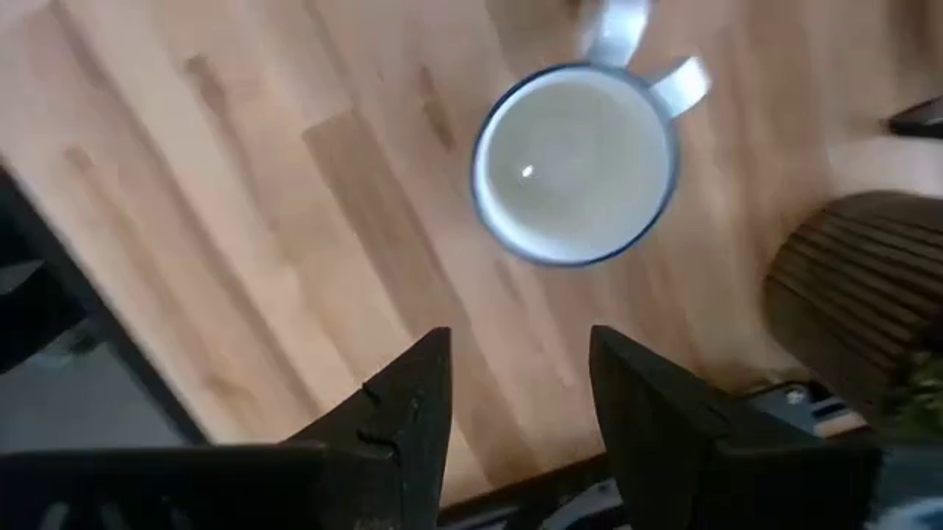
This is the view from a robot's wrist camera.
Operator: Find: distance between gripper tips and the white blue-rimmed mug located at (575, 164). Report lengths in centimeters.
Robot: around 21.4 cm
